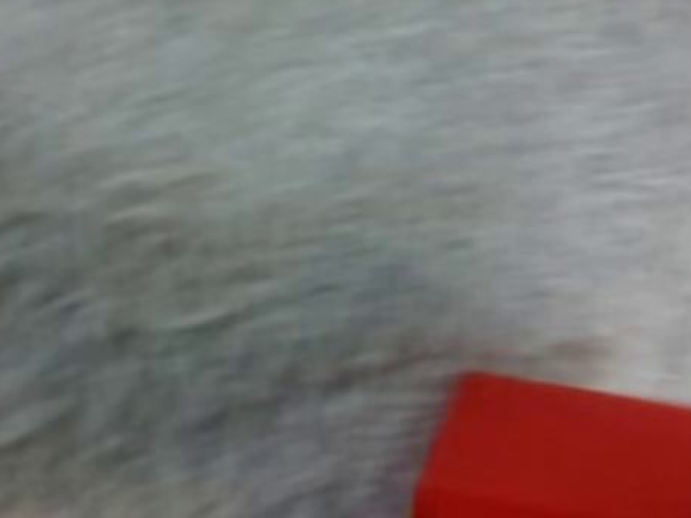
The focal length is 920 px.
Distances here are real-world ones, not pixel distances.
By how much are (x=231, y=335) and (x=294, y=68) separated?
0.120ft

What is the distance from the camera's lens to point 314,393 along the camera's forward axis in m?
0.136

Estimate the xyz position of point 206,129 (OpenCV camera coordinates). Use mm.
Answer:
(-17, -16, 117)

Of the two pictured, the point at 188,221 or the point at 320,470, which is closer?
the point at 188,221

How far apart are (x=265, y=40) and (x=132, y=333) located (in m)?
0.041

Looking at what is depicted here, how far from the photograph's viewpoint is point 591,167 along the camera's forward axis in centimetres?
14.3

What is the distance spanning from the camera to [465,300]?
142 mm

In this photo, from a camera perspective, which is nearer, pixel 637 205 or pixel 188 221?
pixel 188 221

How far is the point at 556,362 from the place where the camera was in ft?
0.503

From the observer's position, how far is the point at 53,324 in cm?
11.7

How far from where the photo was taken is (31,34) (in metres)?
0.105

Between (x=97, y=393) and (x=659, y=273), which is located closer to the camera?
(x=97, y=393)

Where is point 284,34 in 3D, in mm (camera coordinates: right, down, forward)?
(-8, -28, 117)

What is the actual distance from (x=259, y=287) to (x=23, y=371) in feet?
0.105

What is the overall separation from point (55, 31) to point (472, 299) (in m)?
0.070

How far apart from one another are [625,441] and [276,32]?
0.216ft

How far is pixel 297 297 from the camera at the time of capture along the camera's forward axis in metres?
0.130

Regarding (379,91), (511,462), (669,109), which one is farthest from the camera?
(669,109)

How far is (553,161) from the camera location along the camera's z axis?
140 millimetres

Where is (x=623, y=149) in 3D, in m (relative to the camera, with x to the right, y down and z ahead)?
(0.043, -0.017, 0.145)

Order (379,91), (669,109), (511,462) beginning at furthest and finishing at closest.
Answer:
1. (669,109)
2. (379,91)
3. (511,462)

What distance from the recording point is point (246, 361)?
0.129 m
